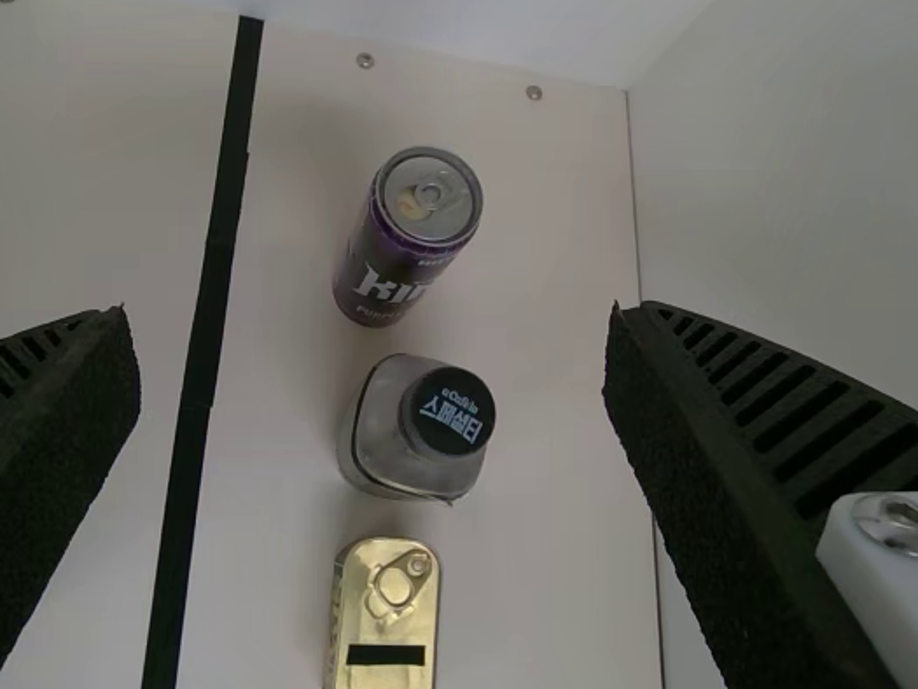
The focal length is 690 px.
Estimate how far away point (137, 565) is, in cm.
38.9
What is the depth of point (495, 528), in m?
0.446
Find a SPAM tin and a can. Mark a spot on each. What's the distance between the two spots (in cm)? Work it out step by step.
SPAM tin: at (383, 623), depth ≈ 37.0 cm
Can: at (406, 238), depth ≈ 33.2 cm
Offset across the image ≈ 20.6 cm
Depth offset = 37.0 - 33.2 = 3.8 cm
Distance = √(offset across the image² + depth offset²) = √(20.6² + 3.8²) = 20.9 cm
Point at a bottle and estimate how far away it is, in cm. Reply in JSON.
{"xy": [417, 431], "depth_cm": 28.7}
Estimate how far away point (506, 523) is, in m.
0.448
